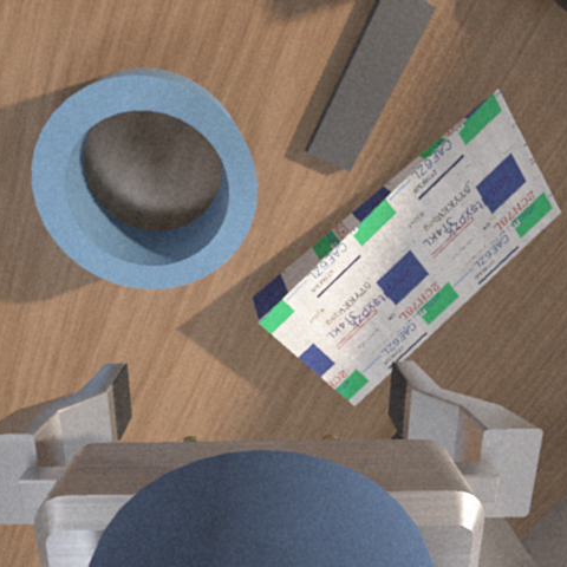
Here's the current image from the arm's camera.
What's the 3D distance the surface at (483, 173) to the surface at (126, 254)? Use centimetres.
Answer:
22.4 centimetres
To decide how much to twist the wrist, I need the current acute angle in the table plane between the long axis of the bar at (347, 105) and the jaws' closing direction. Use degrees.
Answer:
65°
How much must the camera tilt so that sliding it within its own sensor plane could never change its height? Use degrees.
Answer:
31°
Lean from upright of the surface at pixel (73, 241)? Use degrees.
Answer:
90°
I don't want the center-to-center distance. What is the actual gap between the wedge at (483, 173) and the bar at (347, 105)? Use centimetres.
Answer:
2.6 centimetres
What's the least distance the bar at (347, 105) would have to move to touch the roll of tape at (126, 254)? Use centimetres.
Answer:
3.5 centimetres
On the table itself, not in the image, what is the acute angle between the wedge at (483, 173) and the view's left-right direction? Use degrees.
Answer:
40°
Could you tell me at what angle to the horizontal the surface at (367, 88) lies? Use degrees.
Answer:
0°
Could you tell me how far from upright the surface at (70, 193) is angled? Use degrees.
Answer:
1°
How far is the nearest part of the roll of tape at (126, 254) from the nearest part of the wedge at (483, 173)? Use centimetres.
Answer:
5.2 centimetres
